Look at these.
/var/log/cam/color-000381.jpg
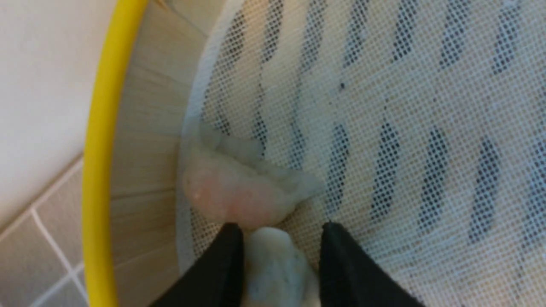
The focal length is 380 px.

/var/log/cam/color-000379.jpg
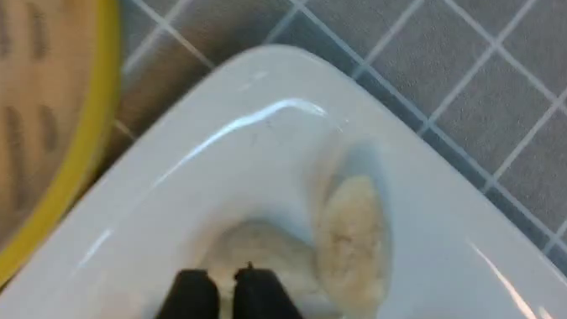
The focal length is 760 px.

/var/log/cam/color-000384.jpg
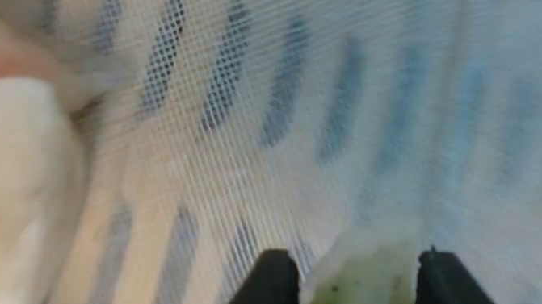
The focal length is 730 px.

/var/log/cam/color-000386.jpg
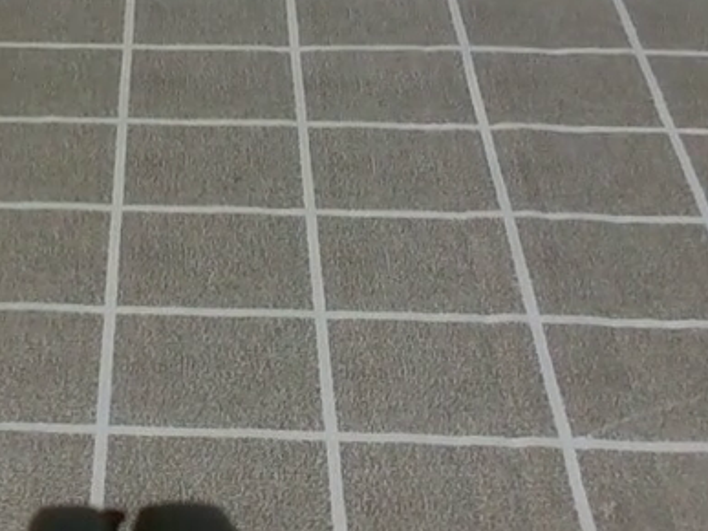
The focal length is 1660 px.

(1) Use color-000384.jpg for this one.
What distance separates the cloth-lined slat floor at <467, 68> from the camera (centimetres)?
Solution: 14.9 centimetres.
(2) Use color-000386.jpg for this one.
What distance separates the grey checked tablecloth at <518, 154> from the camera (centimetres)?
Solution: About 44.9 centimetres.
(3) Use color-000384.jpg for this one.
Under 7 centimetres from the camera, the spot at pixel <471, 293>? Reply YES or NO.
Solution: NO.
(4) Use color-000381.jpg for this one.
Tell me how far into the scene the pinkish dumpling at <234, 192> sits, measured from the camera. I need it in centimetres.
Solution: Roughly 11.4 centimetres.
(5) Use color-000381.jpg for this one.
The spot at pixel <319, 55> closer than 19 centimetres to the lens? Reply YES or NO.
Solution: YES.
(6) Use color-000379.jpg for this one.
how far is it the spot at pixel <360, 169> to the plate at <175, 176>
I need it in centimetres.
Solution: Looks like 7.9 centimetres.
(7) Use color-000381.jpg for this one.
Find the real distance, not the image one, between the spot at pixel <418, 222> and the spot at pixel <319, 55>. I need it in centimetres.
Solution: Looks like 5.7 centimetres.
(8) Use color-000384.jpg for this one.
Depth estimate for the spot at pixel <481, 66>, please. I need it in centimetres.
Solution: Somewhere near 14.9 centimetres.
